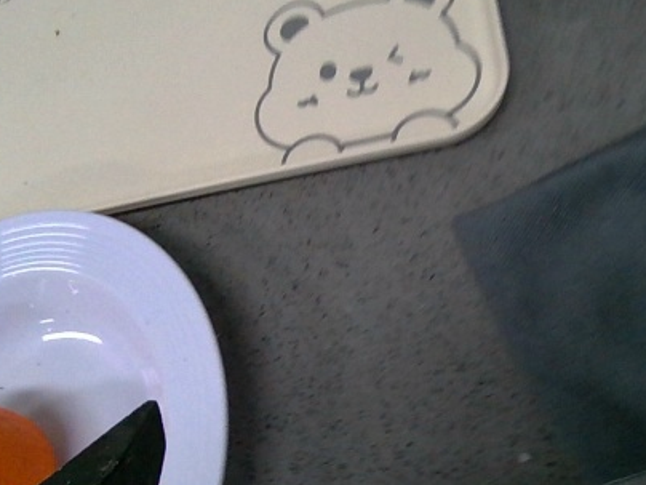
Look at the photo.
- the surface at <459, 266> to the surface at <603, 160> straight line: 7.2 cm.
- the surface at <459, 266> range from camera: 27.1 cm.
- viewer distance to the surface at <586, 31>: 29.6 cm.
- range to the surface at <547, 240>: 25.1 cm.
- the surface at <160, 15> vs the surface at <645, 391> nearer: The surface at <645, 391>.
